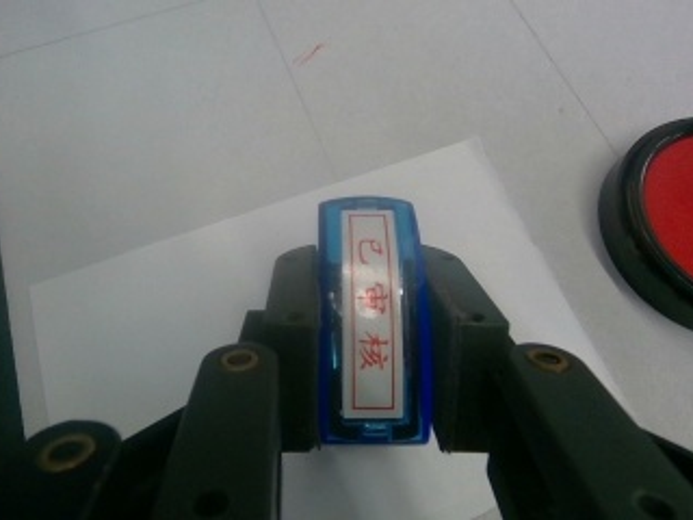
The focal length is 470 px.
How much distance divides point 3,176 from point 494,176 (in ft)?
0.54

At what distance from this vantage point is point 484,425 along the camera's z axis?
3.07 inches

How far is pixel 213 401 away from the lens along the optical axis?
2.38 inches

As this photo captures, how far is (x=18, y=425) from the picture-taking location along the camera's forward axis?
0.13 meters

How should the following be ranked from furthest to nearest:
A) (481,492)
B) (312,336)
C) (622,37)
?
(622,37) → (481,492) → (312,336)

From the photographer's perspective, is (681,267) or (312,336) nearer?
(312,336)

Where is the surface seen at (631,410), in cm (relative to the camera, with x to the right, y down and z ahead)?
(7.8, 4.1, 13.3)

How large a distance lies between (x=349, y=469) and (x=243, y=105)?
12.2 centimetres

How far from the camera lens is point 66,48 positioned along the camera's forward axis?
16.9 cm

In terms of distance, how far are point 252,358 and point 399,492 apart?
0.248ft

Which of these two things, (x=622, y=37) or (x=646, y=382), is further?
(x=622, y=37)

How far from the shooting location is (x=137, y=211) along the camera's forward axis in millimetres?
148

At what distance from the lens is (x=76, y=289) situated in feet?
0.45

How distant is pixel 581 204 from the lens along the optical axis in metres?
0.16

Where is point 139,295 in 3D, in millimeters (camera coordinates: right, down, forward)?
(-62, 11, 138)

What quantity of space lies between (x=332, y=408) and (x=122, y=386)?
0.08 m

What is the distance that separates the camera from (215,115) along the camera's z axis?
162 mm

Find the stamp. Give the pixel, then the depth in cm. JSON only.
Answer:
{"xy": [369, 315], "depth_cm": 8.4}
